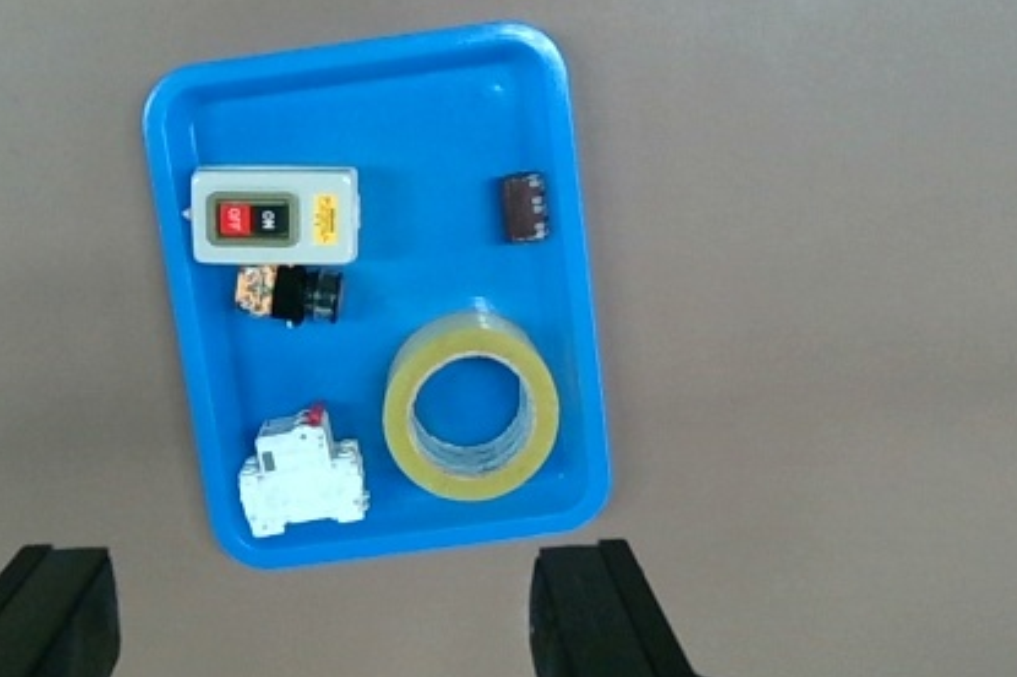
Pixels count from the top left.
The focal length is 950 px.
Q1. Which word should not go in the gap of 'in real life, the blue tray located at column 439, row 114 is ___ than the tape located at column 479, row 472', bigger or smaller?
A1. Smaller.

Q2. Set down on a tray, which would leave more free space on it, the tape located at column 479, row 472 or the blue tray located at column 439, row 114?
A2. The tape.

